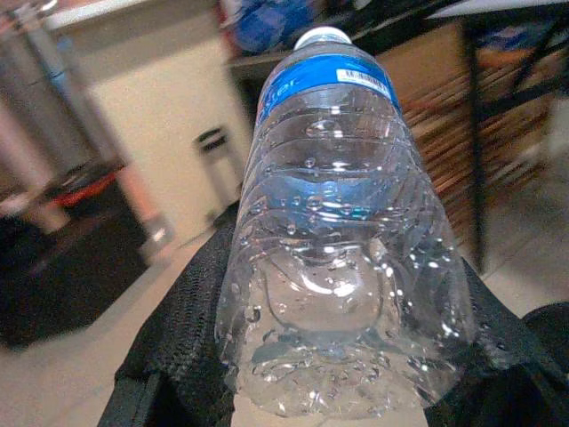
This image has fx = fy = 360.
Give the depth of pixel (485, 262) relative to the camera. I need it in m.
About 0.984 m.
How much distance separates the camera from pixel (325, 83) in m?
About 0.115 m.
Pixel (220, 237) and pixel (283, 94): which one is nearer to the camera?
Pixel (220, 237).
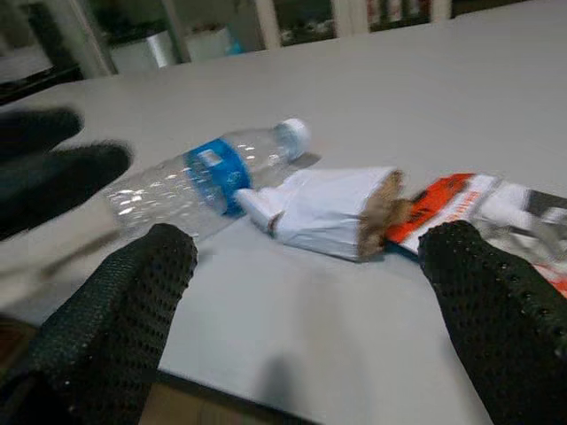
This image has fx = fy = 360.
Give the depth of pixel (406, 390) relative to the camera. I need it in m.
About 0.134 m.
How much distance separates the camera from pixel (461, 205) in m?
About 0.194 m.
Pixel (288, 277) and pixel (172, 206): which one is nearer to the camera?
Pixel (288, 277).
